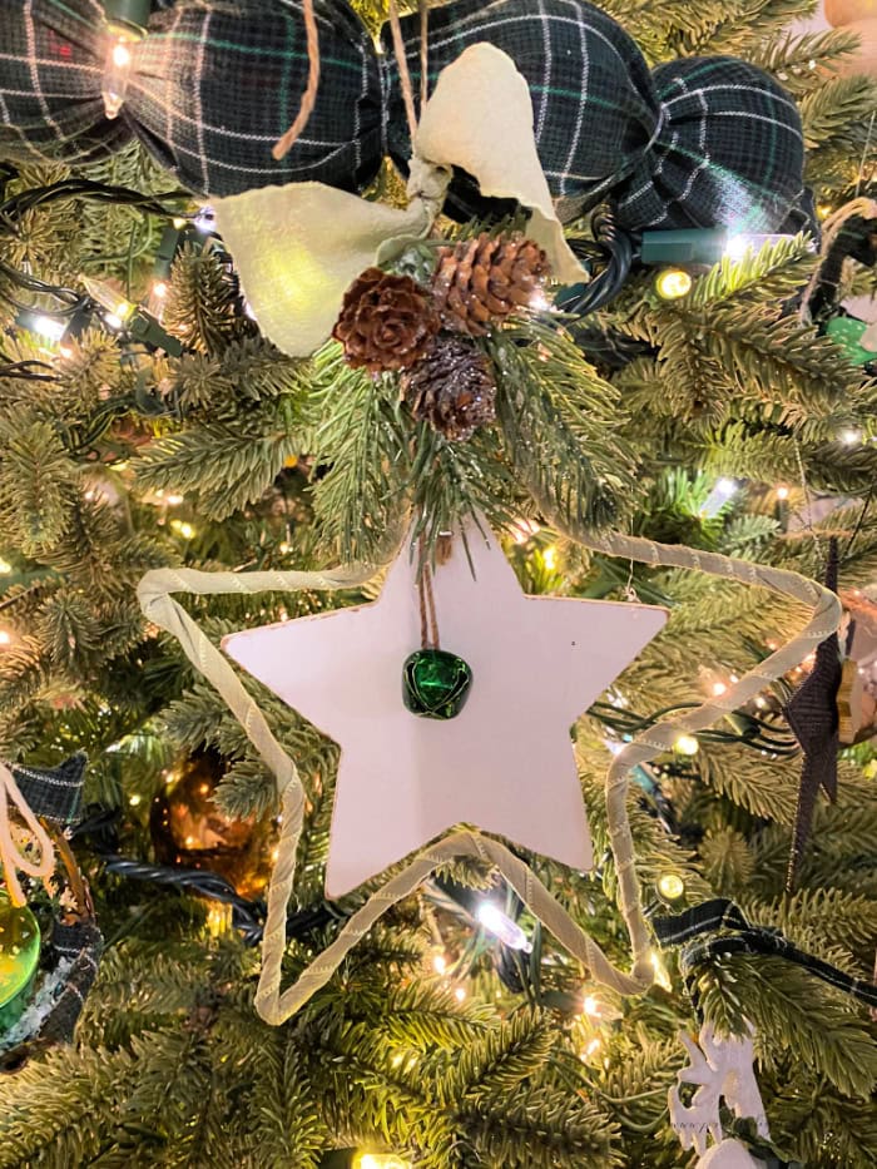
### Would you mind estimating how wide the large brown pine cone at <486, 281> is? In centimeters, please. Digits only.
2.6

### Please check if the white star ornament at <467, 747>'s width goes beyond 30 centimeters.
no

